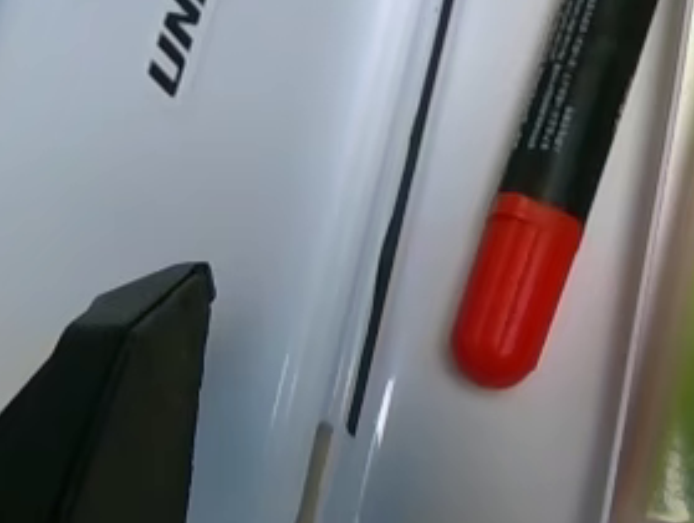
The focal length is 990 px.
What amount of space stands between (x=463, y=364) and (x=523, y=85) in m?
0.06

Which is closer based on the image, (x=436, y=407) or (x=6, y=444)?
(x=6, y=444)

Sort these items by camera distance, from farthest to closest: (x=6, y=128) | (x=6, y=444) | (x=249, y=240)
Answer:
(x=249, y=240), (x=6, y=128), (x=6, y=444)

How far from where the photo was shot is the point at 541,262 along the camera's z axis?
16.5 cm

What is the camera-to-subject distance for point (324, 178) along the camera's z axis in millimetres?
175

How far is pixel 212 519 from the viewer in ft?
0.52

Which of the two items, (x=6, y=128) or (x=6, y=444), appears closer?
(x=6, y=444)

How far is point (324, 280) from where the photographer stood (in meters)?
0.17

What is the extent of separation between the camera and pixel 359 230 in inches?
6.92

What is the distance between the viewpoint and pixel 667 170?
17.5 centimetres

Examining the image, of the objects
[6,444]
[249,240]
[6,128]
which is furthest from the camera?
[249,240]

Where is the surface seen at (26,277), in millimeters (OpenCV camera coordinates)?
(-41, 2, 129)

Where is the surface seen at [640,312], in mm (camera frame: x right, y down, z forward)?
(49, 9, 162)

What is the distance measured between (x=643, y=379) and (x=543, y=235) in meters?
0.03

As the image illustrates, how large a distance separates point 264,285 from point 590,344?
0.06 metres

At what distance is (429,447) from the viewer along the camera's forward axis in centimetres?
16.9

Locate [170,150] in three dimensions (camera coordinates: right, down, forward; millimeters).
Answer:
(-26, -16, 148)

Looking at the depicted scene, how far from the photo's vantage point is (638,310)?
0.16 metres

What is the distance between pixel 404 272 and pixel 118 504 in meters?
0.10

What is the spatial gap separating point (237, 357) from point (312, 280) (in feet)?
0.07

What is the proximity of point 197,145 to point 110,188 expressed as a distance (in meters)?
0.02

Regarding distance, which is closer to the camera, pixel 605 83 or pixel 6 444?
pixel 6 444

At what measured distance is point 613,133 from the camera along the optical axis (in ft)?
0.57
